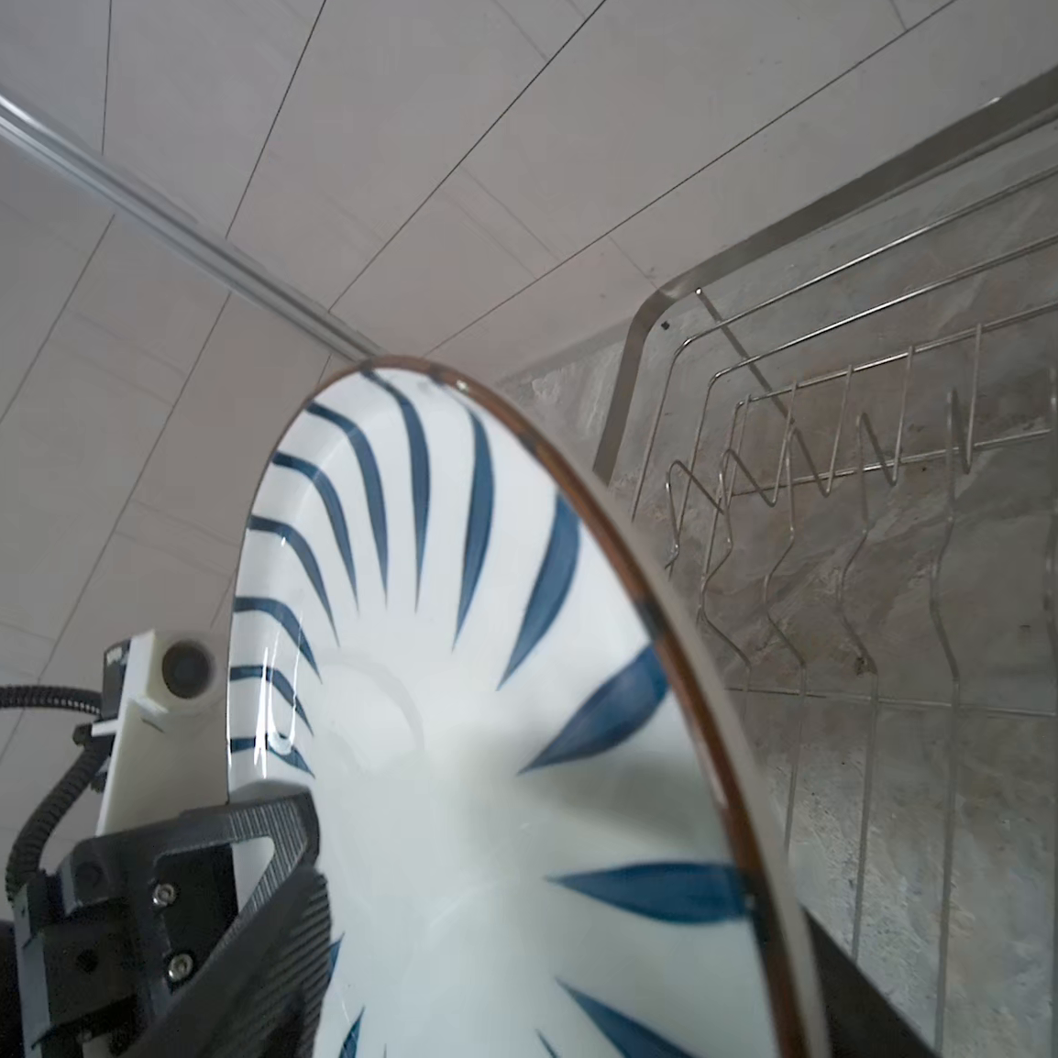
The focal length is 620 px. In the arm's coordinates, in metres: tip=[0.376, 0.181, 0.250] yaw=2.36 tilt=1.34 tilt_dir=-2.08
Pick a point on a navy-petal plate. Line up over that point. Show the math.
Navy-petal plate: pixel (470, 674)
Going straight down, the gripper lands at: (572, 922)
Error right in the image ≈ -0.007 m
Error up in the image ≈ 0.040 m
Image right, in the arm's axes = (cos(yaw), sin(yaw)) = (cos(2.36), sin(2.36)) = (-0.710, 0.704)
Image up, in the arm's axes = (-sin(yaw), cos(yaw)) = (-0.704, -0.710)
Move = error right × image right + error up × image up = -0.007 × (-0.710, 0.704) + 0.040 × (-0.704, -0.710) = (-0.023, -0.033) m
New position = tip + move = (0.376, 0.181) + (-0.023, -0.033) = (0.353, 0.148) m
Length of the move = √((-0.023)² + (-0.033)²) = 0.040 m
Lined up already (within 0.02 m)? 0.040 ≥ 0.02, so no
